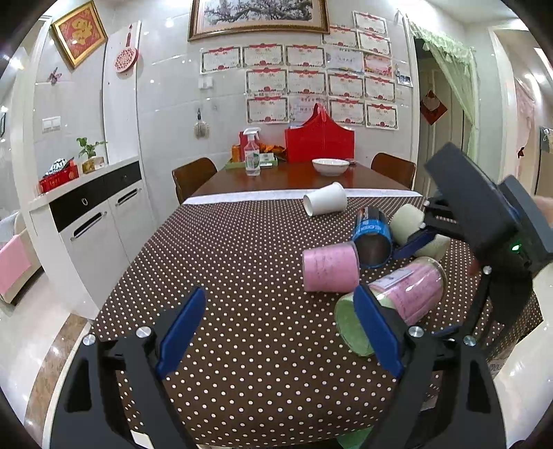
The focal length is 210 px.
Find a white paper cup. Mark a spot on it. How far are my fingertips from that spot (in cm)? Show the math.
Where the fingertips would meet: at (277, 286), depth ≈ 13.1 cm
White paper cup: at (325, 198), depth ≈ 47.7 cm
Forward = object depth − fingertip depth = 47.7 − 13.1 = 34.6 cm
Right of the fingertips ≈ 10.8 cm
Down from the fingertips ≈ -10.9 cm
Distance = √(forward² + right² + down²) = √(34.6² + 10.8² + (-10.9)²) = 37.8 cm
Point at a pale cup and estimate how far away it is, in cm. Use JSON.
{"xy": [408, 222], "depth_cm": 31.9}
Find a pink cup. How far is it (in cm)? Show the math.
Position in the image: (329, 267)
Opposite edges: (302, 269), (358, 266)
Size in pixels = √((358 − 302)² + (269 − 266)²) = 56 px
Physical size ≈ 6.9 cm
Depth = focal length × physical size ÷ size in pixels = 210 × 6.9 ÷ 56 = 25.9 cm
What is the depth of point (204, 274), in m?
0.319
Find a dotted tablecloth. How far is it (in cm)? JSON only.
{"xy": [241, 276], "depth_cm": 31.4}
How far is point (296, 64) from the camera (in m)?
1.096
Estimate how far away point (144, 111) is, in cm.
115.7
